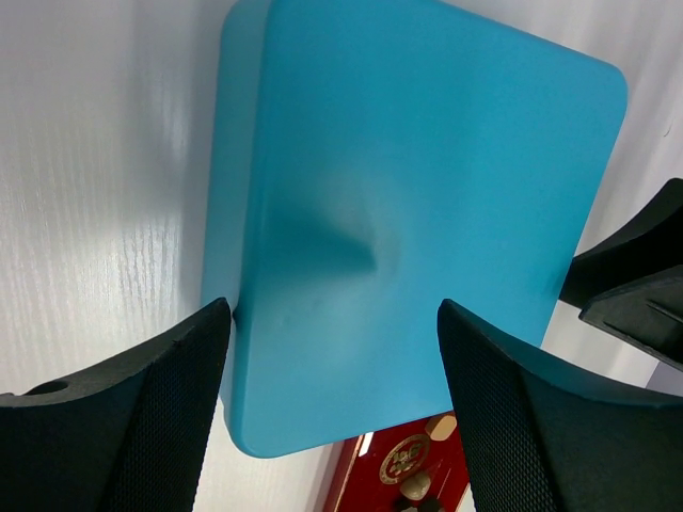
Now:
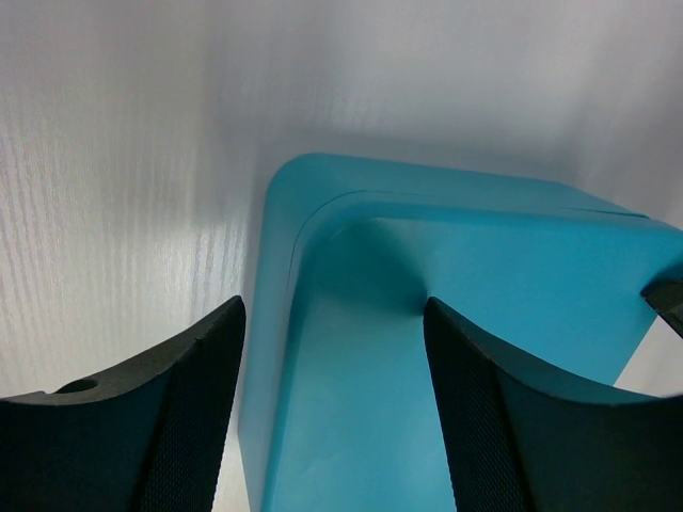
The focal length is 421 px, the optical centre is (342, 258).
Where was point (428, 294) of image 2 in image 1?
moved
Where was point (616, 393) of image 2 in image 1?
on the gripper
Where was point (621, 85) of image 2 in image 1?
out of view
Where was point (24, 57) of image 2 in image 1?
out of view
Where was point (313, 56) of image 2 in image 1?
out of view
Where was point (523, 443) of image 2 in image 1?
on the gripper
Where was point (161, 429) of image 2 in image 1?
on the gripper
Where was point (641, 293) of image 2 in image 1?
moved
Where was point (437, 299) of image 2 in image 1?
on the gripper
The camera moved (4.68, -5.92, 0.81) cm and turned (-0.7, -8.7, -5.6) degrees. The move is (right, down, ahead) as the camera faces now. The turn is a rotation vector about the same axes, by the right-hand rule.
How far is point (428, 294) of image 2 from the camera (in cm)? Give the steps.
Match in image 1: it moved, so can't triangulate
Depth by eye ≈ 14.5 cm
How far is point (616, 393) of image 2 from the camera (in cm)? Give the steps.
Match in image 1: it moves with the camera, so can't triangulate
Depth by eye ≈ 6.9 cm
